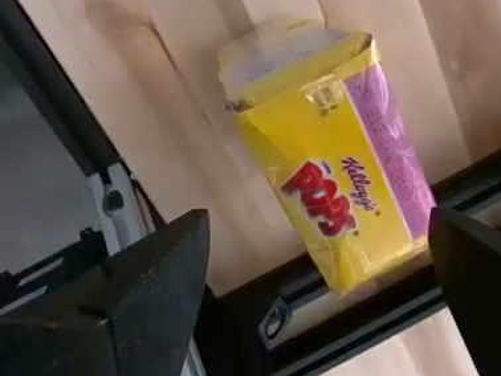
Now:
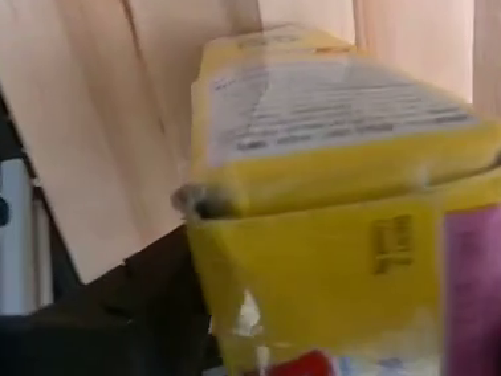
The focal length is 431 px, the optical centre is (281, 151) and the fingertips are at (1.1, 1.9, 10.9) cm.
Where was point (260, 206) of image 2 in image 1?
[260, 100]
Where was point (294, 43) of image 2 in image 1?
[273, 29]
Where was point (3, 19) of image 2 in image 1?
[89, 76]
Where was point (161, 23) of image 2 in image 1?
[185, 45]
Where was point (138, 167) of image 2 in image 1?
[196, 150]
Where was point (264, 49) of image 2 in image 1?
[256, 39]
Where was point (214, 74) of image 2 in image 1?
[228, 62]
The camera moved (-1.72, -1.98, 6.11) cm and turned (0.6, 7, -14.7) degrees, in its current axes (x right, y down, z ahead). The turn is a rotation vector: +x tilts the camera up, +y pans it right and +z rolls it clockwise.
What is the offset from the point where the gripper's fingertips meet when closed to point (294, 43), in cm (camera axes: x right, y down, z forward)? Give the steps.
In image 1: (273, 29)
Lens distortion: small
Without the rotation = (273, 29) rotated by (-0.6, -7, 14.7) degrees = (252, 28)
Parallax in x = 252 - 294 = -42 px
Pixels from centre = 252 - 281 = -29 px
Depth = (focal length * move right - pixels from centre * move ahead) / parallax = (431 * (-1.72) - (-29) * 6.11) / (-42) = (-741.32 - (-177.19)) / (-42) = -564.13 / (-42) = 13.4 cm
Right of the camera = (x - centre x) * depth / focal length = (294 - 281) * 13.4 / 431 = 0.4 cm
Down from the camera = (y - centre y) * depth / focal length = (43 - 151) * 13.4 / 431 = -3.4 cm
Offset = (right, down, depth) - fingertips = (0.4, -3.4, 13.4) - (1.1, 1.9, 10.9) = (-0.7, -5.3, 2.5) cm
Between the fingers? no
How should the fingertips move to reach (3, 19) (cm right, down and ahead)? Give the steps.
In image 1: (89, 76)
Lens distortion: small
Without the rotation = (89, 76) rotated by (-0.6, -7, 14.7) degrees = (50, 20)
Parallax in x = 50 - 3 = 47 px
Pixels from centre = 50 - 281 = -231 px
Depth = (focal length * move right - pixels from centre * move ahead) / parallax = (431 * (-1.72) - (-231) * 6.11) / 47 = (-741.32 - (-1411.41)) / 47 = 670.09 / 47 = 14.3 cm
Right of the camera ~ -9.4 cm
Down from the camera ~ -4.4 cm
Offset = (right, down, depth) - fingertips = (-9.4, -4.4, 14.3) - (1.1, 1.9, 10.9) = (-10.5, -6.3, 3.4) cm
Between the fingers? no
